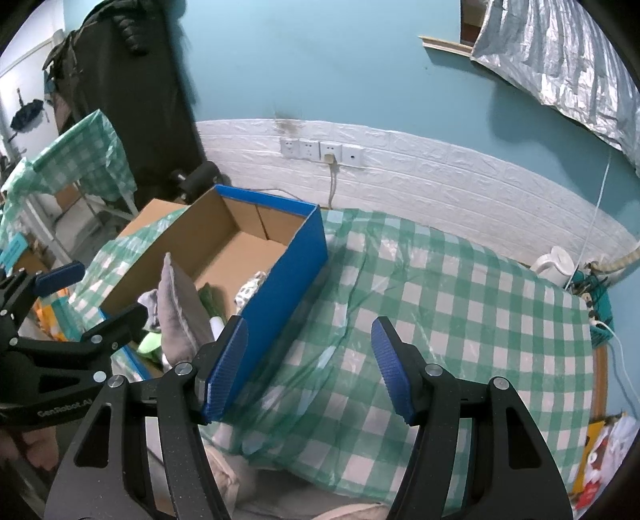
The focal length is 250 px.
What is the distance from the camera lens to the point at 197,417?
61 mm

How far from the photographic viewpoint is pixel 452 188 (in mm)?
711

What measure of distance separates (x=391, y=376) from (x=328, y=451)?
0.23 meters

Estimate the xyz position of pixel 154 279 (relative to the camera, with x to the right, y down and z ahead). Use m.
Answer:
(-0.263, 0.034, 0.357)

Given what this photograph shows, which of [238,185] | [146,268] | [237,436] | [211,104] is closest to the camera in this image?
[237,436]

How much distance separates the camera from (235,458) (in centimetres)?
22.0

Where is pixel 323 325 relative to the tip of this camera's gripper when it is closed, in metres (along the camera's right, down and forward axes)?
(0.017, 0.056, 0.206)

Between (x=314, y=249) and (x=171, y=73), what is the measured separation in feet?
3.57

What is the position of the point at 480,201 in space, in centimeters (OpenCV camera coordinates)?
(58.1, -19.7, 68.2)

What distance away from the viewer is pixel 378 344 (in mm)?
107

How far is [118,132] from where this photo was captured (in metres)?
0.65

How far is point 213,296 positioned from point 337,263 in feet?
0.71

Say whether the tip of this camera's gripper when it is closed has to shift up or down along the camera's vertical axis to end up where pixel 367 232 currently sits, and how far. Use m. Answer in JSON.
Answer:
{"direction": "up", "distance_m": 0.084}

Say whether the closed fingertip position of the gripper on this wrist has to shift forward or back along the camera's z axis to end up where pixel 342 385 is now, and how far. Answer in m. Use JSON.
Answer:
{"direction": "forward", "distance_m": 0.158}

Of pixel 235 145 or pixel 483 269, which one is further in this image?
pixel 235 145

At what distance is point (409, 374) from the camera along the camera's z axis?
0.07m

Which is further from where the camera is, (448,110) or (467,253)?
(448,110)

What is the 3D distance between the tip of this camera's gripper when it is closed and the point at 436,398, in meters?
0.08

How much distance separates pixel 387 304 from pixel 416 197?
596mm

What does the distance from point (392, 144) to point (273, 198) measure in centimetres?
55.4

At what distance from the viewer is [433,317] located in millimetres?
340

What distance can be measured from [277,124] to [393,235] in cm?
68.6

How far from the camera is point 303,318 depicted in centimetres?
34.3

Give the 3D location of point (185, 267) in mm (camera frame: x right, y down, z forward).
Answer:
(-228, 16, 411)

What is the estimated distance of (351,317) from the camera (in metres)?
0.35

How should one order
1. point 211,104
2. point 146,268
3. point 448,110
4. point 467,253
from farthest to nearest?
point 211,104 > point 448,110 > point 467,253 > point 146,268
